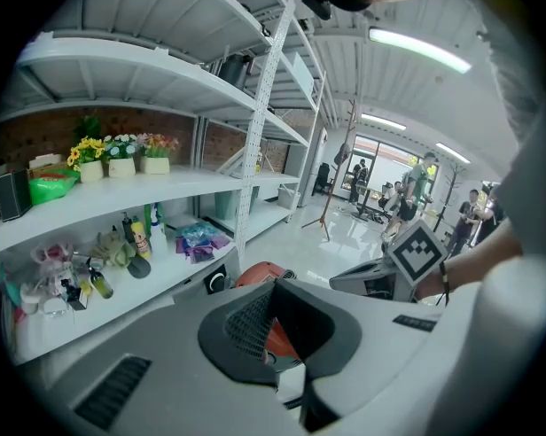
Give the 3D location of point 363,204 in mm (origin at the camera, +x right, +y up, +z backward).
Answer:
(2196, 331, -2887)

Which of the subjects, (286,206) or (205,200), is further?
(286,206)

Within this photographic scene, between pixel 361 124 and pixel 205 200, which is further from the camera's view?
pixel 361 124

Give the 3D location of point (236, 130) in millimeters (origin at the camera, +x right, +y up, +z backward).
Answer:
(-394, 937, -1266)

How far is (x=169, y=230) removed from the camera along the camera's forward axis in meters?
0.808

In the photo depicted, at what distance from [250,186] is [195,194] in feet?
1.183

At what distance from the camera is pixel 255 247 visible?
1183 mm

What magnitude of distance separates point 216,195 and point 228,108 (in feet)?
2.094

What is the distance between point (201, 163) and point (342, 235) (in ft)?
6.360

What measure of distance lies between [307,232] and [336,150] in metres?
4.098

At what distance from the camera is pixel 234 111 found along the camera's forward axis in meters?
0.695

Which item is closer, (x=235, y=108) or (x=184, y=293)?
(x=184, y=293)

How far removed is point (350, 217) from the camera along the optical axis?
2.755 meters

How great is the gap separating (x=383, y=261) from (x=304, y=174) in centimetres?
230.1

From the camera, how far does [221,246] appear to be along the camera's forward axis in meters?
0.798

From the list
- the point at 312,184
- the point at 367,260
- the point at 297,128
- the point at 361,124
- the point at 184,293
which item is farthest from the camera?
the point at 361,124

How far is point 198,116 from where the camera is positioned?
79.6 centimetres

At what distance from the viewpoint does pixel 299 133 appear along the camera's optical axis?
2.127 m

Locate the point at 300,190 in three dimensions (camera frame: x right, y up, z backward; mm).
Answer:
(511, 512, -2400)

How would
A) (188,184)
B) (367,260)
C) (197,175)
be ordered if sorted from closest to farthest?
(188,184), (197,175), (367,260)

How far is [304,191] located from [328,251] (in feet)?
4.361

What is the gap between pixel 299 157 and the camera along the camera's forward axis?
224.3 centimetres

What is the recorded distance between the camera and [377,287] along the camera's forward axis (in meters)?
0.168
